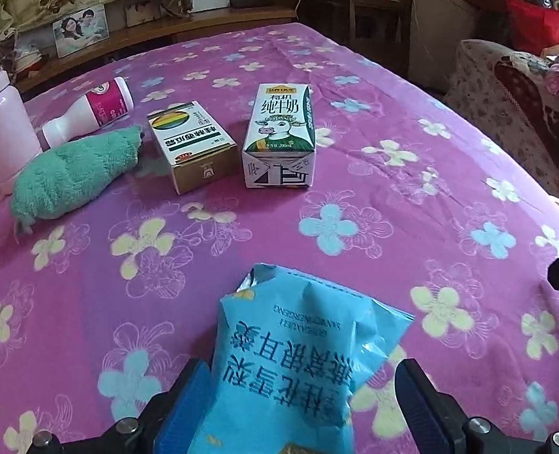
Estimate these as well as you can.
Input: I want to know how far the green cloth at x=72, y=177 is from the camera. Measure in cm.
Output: Roughly 20.0 cm from the viewpoint.
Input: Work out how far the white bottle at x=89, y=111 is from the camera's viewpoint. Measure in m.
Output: 0.286 m or so.
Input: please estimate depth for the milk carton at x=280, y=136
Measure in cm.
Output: That's 20.8 cm.
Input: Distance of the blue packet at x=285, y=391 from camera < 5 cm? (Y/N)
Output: N
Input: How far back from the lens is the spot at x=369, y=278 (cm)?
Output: 17.5 cm or so.
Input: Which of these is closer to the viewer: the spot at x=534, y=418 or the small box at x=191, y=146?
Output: The spot at x=534, y=418 is in front.
